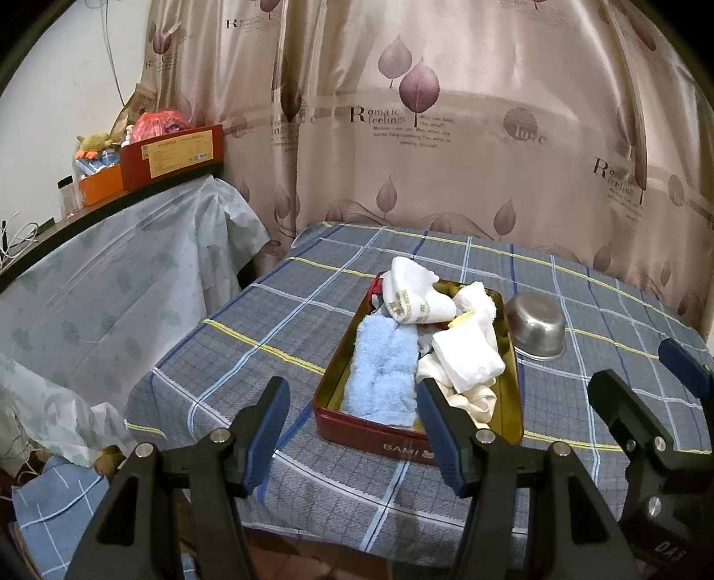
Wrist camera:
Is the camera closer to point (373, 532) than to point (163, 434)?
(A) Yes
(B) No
A

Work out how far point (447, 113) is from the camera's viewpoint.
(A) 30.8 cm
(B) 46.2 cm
B

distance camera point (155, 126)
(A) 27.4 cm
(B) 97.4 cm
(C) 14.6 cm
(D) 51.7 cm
D

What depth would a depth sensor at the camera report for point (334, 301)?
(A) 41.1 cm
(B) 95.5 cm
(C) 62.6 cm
A

